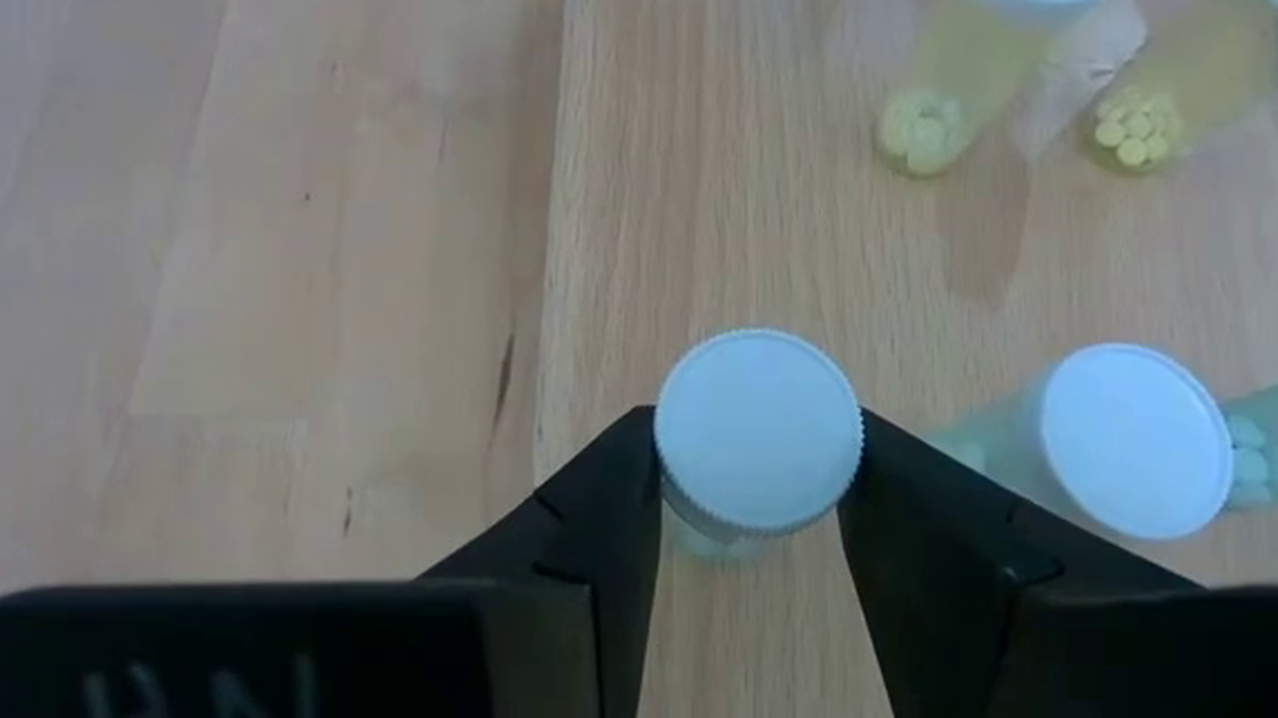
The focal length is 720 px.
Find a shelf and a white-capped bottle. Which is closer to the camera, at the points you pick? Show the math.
Shelf: at (719, 181), depth ≈ 17.3 cm
White-capped bottle: at (757, 433), depth ≈ 9.1 cm
Compare the depths: 9.1 < 17.3
Closer to the camera: white-capped bottle
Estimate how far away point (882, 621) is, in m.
0.086
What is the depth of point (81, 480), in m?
0.183
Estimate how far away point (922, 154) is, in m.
0.171
